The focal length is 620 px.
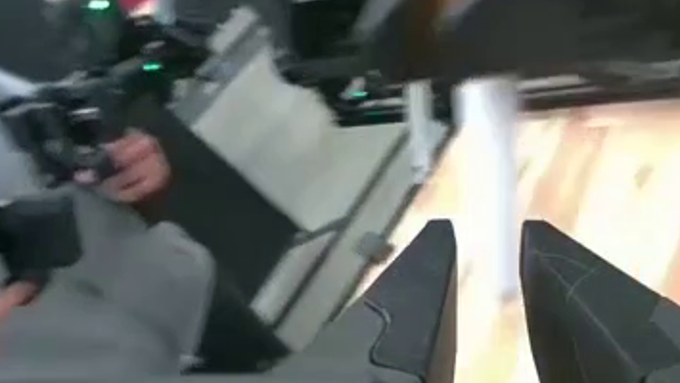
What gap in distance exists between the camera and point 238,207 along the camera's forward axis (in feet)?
7.873

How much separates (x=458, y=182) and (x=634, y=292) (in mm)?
611

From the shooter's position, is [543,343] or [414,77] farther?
[414,77]

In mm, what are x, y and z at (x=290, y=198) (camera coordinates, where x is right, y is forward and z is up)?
(-213, 2897, -25)

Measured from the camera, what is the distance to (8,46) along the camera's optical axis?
6.387ft

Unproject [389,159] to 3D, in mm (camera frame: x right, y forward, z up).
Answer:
(208, 2518, 130)

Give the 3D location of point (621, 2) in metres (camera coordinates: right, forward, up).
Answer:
(0.064, 0.130, 0.042)

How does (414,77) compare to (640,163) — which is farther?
(640,163)

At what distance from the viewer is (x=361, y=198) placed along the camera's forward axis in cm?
247.0

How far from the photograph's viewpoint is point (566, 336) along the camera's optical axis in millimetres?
79

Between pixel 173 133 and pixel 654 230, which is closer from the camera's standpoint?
pixel 654 230

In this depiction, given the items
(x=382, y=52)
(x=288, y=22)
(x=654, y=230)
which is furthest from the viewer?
(x=654, y=230)

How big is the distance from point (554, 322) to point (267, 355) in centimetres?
101.7

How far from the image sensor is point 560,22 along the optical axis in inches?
4.62

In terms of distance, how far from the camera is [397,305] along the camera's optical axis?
7.4 centimetres

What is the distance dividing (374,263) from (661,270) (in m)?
0.317

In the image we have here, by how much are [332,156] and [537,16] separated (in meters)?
2.793

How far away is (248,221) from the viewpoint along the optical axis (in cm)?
242.3

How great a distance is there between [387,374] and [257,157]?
3.365m

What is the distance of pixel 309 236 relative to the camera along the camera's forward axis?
8.353 feet

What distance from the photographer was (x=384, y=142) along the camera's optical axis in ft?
8.714

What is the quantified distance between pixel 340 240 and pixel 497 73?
7.458 feet

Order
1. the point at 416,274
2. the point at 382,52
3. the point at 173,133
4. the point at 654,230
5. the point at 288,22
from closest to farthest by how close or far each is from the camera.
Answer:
the point at 416,274 < the point at 382,52 < the point at 288,22 < the point at 654,230 < the point at 173,133
